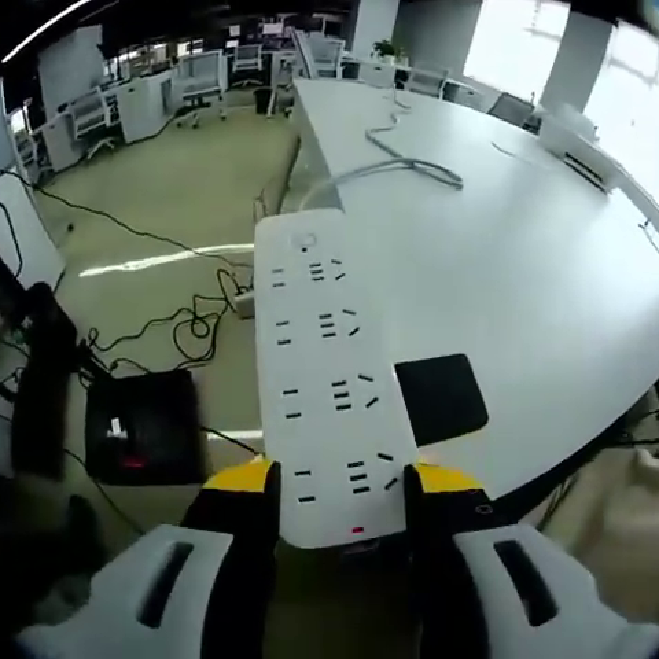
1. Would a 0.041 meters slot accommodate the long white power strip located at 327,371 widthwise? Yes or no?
no
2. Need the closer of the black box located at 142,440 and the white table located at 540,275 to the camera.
the white table
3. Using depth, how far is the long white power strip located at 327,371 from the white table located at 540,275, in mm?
251 millimeters
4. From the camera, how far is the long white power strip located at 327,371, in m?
0.150 meters
